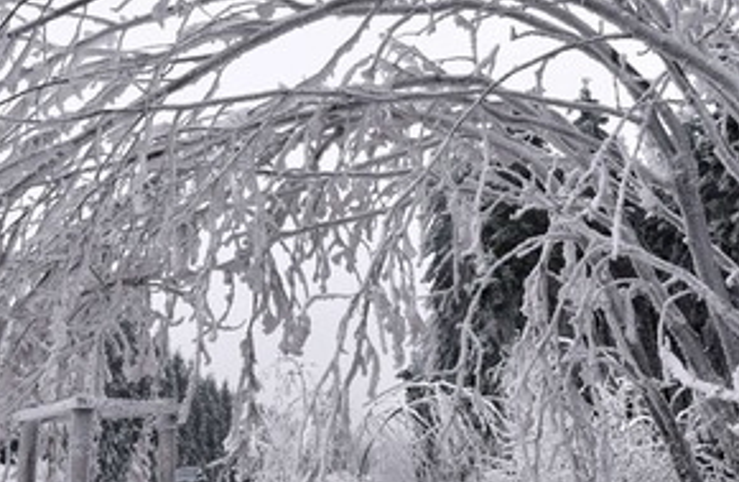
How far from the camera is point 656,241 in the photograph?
2436cm

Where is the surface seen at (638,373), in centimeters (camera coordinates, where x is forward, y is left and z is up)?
(389, -102, -50)

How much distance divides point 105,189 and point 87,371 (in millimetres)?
1076

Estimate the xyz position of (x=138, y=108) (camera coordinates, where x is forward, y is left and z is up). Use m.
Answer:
(2.69, 0.66, 0.38)

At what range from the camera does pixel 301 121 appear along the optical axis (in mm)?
3329

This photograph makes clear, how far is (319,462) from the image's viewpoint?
3042mm

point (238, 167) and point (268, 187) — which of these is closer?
point (238, 167)

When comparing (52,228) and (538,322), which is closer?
(52,228)

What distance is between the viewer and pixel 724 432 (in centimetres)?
423

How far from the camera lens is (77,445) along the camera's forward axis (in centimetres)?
463

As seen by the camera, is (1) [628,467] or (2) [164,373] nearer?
(2) [164,373]

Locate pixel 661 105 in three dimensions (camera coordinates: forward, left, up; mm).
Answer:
(3585, -1045, 493)

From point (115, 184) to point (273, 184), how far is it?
0.82m

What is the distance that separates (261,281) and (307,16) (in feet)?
3.08

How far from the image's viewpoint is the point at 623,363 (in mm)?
4422

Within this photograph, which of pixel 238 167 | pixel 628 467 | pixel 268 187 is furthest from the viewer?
pixel 628 467

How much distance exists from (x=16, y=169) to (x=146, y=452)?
182cm

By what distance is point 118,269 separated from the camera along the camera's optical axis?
3.38 meters

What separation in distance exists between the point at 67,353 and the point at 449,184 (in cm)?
155

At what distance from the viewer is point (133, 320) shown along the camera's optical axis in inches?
144

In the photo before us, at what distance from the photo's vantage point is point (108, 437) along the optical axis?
9009mm

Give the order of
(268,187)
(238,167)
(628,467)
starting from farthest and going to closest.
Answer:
1. (628,467)
2. (268,187)
3. (238,167)

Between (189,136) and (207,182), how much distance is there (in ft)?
1.87
